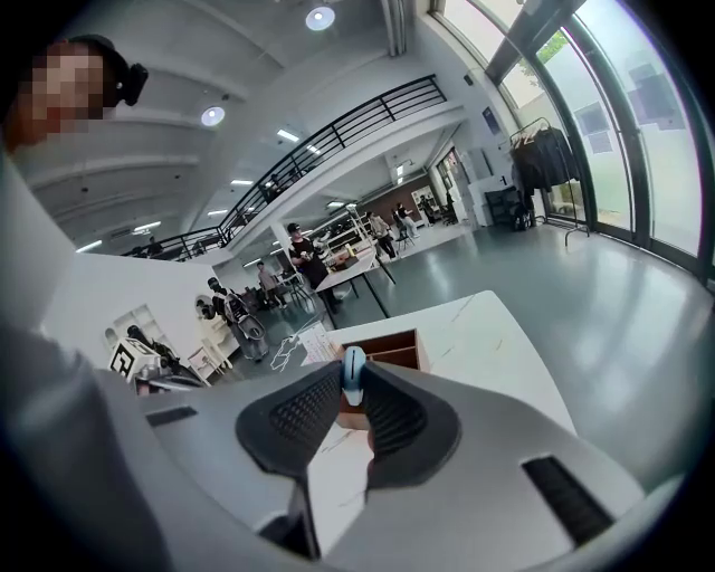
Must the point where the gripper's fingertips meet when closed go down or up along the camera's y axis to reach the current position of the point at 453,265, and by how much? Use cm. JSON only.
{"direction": "up", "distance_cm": 34.5}

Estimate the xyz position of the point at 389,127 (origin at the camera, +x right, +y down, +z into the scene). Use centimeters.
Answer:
(70.5, -325.6, 276.5)

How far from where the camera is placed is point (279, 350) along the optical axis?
2.561 metres

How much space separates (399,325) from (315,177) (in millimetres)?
4147

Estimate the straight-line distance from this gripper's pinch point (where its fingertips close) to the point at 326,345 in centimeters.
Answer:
48.5

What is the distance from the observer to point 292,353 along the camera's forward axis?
2.262 metres

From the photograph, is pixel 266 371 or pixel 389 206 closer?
pixel 266 371

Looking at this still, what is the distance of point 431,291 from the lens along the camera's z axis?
217.6cm

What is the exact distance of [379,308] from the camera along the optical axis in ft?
7.612

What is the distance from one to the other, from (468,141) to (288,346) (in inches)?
224.41

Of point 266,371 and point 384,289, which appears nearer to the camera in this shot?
point 266,371

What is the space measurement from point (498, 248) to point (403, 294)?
1.712 m

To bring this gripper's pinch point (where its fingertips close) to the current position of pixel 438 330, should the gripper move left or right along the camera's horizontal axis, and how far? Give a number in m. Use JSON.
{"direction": "right", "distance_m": 0.248}

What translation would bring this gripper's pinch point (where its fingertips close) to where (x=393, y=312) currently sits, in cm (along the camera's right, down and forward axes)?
(50.2, 32.6, 204.0)

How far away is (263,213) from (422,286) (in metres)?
4.578

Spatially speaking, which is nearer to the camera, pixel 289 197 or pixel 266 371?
pixel 266 371

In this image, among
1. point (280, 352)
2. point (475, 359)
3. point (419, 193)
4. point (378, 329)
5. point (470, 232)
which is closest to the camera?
point (475, 359)

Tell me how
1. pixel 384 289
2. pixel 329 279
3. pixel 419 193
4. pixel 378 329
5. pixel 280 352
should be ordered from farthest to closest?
pixel 419 193, pixel 384 289, pixel 280 352, pixel 329 279, pixel 378 329

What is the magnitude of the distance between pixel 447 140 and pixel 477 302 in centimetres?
569.8

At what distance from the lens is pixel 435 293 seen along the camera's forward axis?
2093mm

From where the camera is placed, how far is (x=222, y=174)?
4407mm

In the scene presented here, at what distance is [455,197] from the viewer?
493.0 centimetres

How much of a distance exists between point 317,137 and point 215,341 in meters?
5.325

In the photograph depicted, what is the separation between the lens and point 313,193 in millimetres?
3826

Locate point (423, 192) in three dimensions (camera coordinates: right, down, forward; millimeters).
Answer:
(2499, -3316, 5513)

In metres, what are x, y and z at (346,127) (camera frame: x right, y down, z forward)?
(-0.210, -3.703, 3.184)

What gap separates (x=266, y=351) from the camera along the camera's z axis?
2773mm
